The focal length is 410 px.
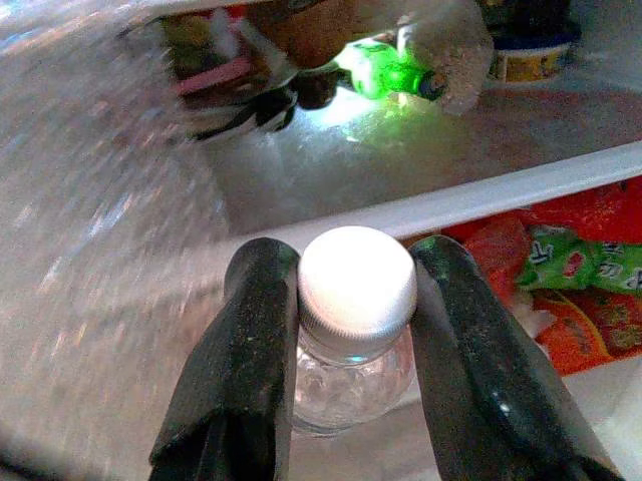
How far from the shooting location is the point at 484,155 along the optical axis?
375 millimetres

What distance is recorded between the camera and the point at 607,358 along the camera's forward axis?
0.410m

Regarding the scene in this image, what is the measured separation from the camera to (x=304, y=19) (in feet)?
1.230

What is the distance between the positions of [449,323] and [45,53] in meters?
0.151

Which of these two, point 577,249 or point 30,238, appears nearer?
point 30,238

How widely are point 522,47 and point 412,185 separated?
0.760ft

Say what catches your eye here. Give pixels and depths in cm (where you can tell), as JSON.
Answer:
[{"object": "small clear bottle", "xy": [354, 377]}, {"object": "white cap", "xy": [356, 277], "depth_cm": 9.1}]

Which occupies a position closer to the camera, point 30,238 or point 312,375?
point 312,375

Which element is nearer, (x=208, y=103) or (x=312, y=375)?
(x=312, y=375)

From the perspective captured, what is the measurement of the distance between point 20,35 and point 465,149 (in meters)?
0.346

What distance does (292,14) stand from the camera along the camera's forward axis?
37.2cm

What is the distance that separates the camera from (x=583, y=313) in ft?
1.360

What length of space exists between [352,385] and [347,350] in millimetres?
28

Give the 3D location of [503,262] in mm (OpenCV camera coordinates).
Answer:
(171, 22, 386)

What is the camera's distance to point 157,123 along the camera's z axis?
6.39 inches

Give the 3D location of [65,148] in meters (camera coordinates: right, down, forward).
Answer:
(-0.090, -0.032, 0.140)

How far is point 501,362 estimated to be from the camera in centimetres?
6.1

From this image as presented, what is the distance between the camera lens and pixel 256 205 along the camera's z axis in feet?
1.094
